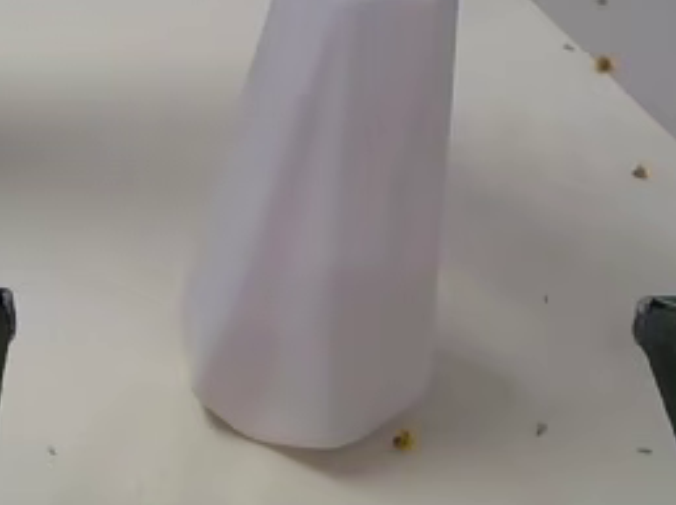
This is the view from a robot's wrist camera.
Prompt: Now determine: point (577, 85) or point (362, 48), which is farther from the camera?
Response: point (577, 85)

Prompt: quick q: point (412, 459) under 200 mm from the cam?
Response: No

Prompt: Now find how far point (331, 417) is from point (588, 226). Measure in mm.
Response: 179

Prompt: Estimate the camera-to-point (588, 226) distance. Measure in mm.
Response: 433

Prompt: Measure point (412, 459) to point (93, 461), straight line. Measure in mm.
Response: 96

